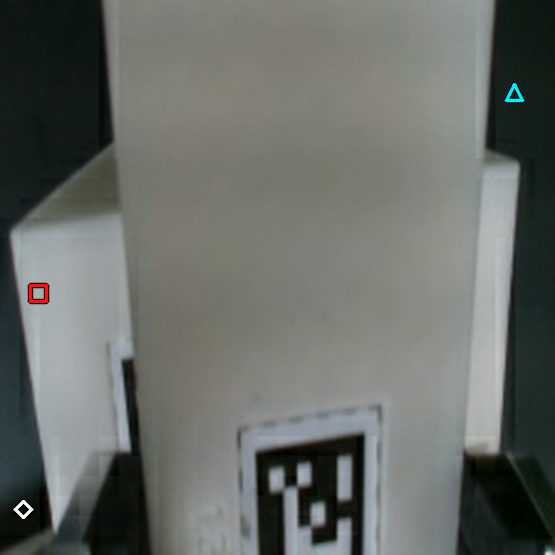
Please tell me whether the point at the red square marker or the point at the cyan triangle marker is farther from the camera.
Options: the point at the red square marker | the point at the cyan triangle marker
the point at the cyan triangle marker
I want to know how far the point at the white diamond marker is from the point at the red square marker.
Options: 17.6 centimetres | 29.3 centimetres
17.6 centimetres
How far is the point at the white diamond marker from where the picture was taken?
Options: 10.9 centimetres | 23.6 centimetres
23.6 centimetres
